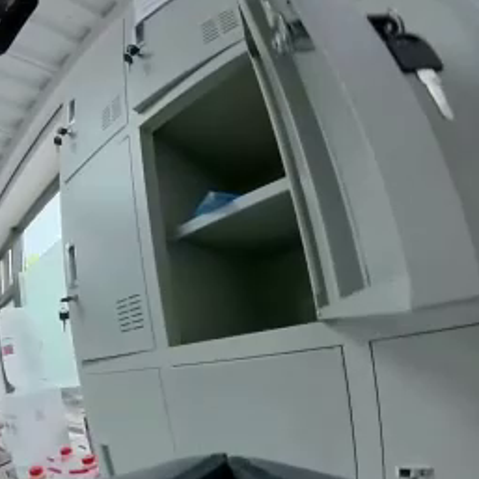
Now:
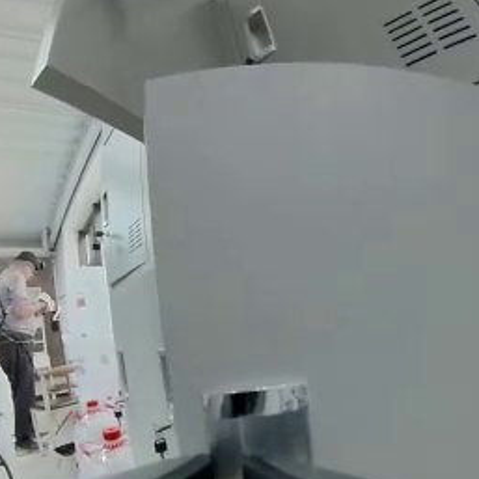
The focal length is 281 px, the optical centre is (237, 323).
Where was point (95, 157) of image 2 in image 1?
[20, 178]
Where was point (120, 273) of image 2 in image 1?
[101, 351]
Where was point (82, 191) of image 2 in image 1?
[1, 213]
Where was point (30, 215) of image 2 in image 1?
out of view
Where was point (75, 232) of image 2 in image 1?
out of view
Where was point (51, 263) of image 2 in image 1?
out of view
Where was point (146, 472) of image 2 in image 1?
on the gripper
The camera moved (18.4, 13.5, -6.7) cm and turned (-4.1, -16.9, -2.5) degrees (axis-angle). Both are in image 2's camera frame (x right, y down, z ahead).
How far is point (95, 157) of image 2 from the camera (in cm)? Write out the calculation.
In image 1: (20, 178)
Lens distortion: too large to triangulate
Estimated depth ≈ 238.0 cm
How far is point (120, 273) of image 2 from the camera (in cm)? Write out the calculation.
In image 1: (101, 351)
Lens distortion: too large to triangulate
Estimated depth ≈ 66.7 cm
